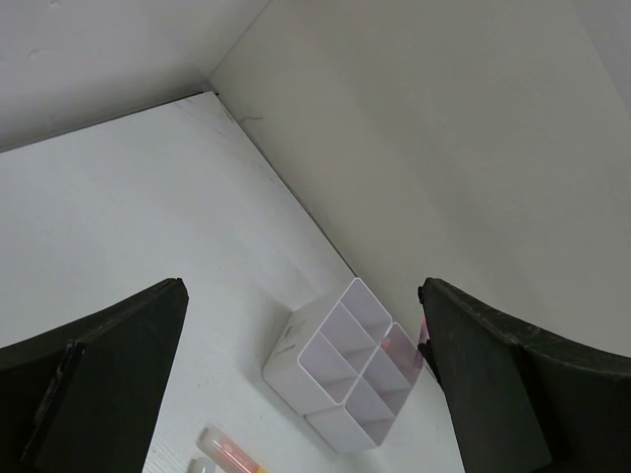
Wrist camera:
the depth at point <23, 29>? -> 324 millimeters
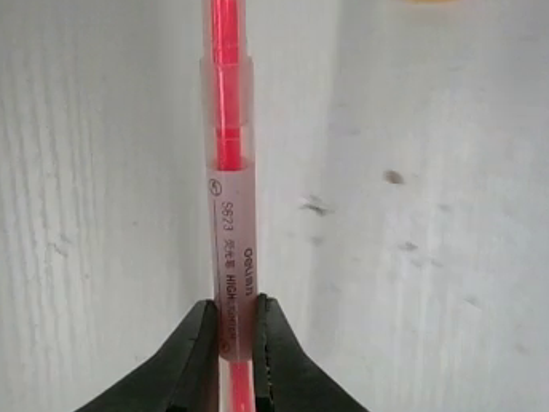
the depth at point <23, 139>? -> 208 millimeters
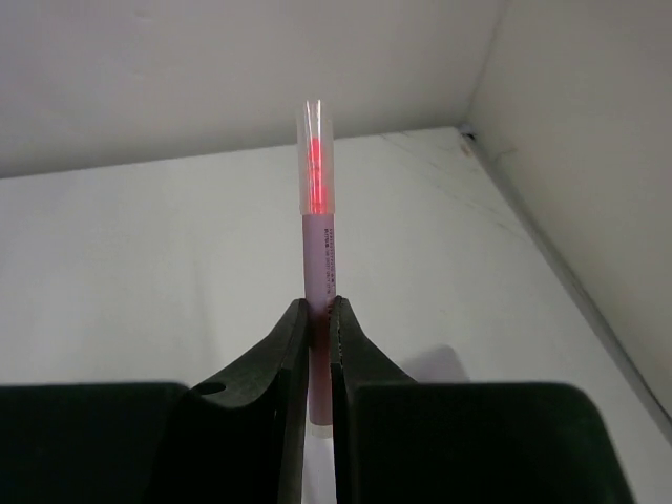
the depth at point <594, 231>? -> 474 millimeters
